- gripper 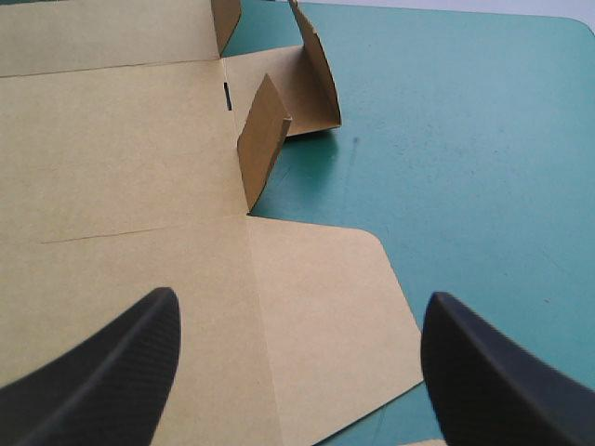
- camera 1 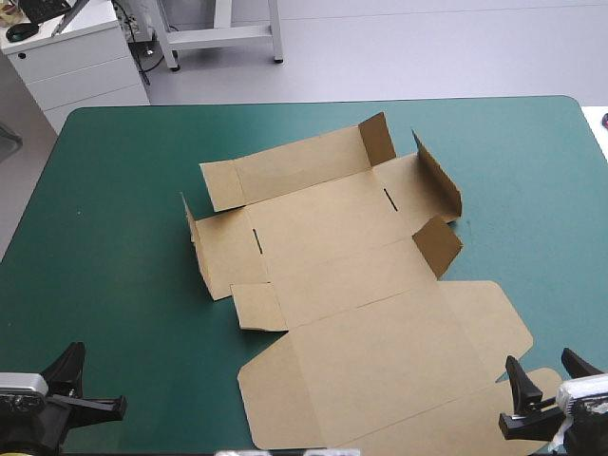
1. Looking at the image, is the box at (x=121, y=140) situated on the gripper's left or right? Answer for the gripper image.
Left for the box at (x=121, y=140).
